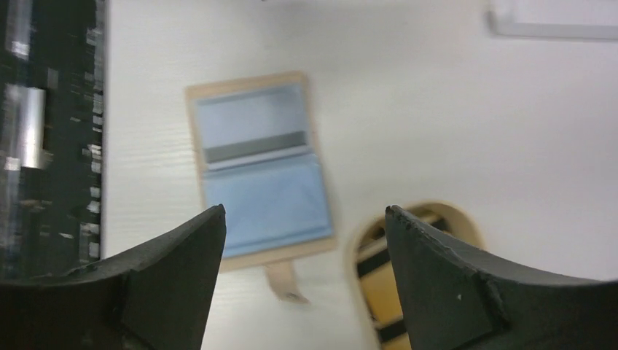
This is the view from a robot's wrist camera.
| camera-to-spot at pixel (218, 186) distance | 25.4cm. |
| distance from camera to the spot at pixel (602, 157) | 29.6cm. |
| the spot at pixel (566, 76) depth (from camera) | 31.0cm. |
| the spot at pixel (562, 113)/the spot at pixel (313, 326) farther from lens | The spot at pixel (562, 113). |
